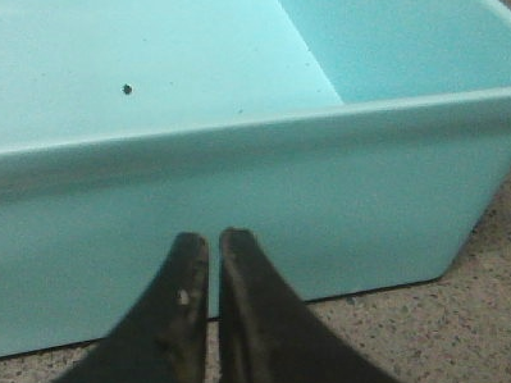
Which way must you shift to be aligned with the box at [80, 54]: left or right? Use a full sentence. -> Relative to the gripper, the box is on the left.
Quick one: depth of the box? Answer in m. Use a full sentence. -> Along the camera's viewing axis, the box is 0.357 meters out.
